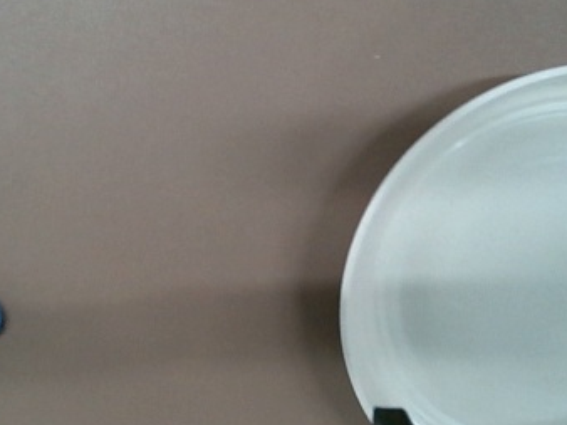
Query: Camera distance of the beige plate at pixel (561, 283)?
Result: About 29.5 cm.
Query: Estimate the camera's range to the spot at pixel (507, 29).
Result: The camera is 27.3 cm from the spot at pixel (507, 29).
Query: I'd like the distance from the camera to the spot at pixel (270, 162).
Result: Close to 28.4 cm.
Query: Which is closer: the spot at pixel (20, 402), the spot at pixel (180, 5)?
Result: The spot at pixel (180, 5), by the look of it.
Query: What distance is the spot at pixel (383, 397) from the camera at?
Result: I'd say 29.4 cm.
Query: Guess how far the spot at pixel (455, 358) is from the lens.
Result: Maybe 30.2 cm.
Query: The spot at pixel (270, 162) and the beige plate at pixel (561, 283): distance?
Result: roughly 13.8 cm
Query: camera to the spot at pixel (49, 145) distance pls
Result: I'd say 28.1 cm.
